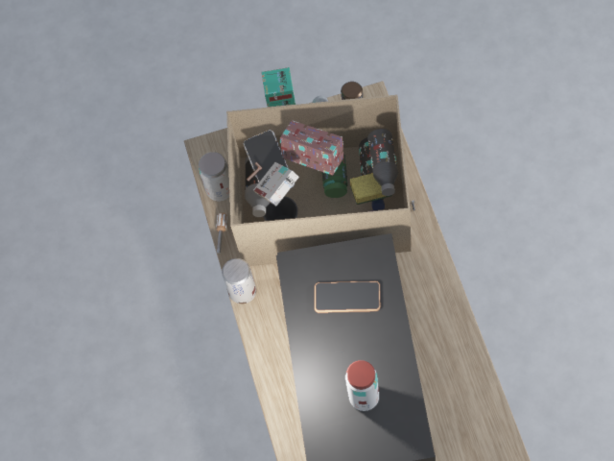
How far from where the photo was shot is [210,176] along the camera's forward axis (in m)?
2.93

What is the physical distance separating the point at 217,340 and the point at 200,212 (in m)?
0.46

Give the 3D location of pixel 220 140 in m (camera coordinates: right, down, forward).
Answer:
(-0.218, -0.225, 3.122)

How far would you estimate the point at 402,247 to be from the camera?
9.582ft

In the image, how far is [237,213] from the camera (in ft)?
9.49

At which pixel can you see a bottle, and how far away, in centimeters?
(383, 159), 284.7 centimeters

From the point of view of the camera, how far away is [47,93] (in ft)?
14.30

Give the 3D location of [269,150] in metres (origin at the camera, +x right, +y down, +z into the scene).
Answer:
(-0.089, -0.188, 2.916)

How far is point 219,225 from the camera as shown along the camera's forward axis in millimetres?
2992

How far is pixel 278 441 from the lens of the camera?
2771mm

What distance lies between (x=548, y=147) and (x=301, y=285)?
162.4 centimetres

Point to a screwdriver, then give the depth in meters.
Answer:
(221, 229), 2.990 meters

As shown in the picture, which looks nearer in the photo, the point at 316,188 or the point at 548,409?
the point at 316,188

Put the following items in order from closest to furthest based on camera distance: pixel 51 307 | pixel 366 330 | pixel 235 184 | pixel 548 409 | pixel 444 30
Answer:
pixel 366 330, pixel 235 184, pixel 548 409, pixel 51 307, pixel 444 30

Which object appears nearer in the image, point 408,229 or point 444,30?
point 408,229

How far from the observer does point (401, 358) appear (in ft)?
8.70

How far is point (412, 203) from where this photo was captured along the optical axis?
2.99 metres

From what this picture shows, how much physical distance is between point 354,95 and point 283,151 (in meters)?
0.24

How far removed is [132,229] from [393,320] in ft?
5.29
